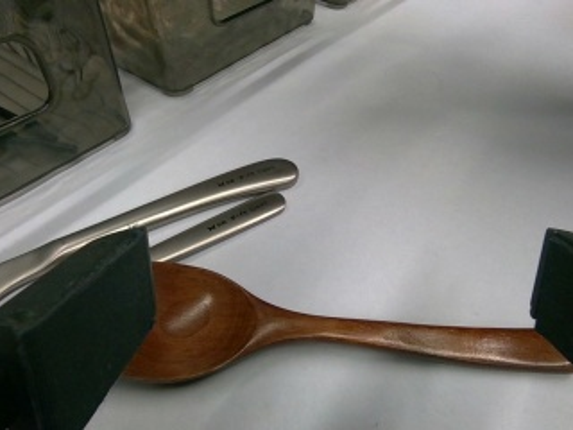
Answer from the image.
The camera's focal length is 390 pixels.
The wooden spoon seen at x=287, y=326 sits 13.2 cm from the camera.
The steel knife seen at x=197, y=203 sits 17.5 cm from the camera.
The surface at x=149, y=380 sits 12.2 cm from the camera.
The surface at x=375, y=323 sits 13.7 cm from the camera.
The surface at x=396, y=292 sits 15.5 cm from the camera.
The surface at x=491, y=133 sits 23.0 cm from the camera.
